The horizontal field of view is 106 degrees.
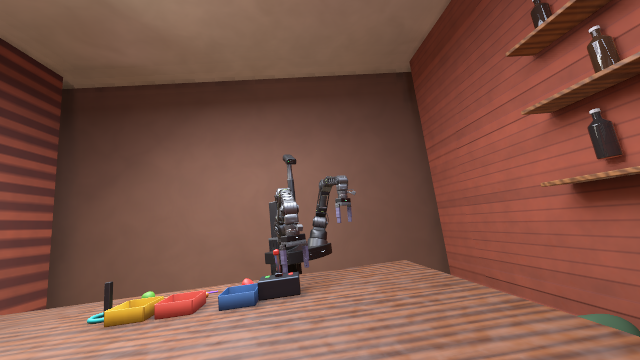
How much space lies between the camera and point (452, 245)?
2.618m

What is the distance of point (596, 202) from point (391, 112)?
223.6cm

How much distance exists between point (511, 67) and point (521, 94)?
0.728 feet

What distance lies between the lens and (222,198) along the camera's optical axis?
2843mm

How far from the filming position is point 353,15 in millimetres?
2332

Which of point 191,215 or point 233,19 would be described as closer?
point 233,19

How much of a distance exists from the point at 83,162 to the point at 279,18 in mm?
2714

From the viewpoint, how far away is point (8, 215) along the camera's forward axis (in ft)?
6.801

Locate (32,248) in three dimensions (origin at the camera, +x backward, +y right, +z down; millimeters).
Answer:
(-2234, -2641, 629)

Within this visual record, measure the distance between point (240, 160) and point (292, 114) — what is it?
873 millimetres

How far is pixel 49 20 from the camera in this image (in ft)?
6.670

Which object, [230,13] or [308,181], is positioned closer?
[230,13]

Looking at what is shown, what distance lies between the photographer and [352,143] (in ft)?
10.202

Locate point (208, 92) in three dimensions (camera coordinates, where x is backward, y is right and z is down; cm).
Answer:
(-306.2, -140.4, -110.2)

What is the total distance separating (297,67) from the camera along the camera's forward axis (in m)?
3.008

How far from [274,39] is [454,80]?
6.050ft

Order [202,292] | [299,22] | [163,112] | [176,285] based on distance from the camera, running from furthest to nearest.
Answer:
[163,112], [176,285], [299,22], [202,292]

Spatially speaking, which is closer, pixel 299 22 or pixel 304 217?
pixel 299 22

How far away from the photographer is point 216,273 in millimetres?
2692

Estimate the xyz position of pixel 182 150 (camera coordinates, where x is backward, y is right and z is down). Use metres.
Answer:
(-2.902, -1.641, -0.352)

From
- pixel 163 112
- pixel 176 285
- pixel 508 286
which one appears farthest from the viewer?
pixel 163 112

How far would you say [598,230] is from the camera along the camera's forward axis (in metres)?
1.332

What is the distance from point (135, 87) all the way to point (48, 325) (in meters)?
2.951
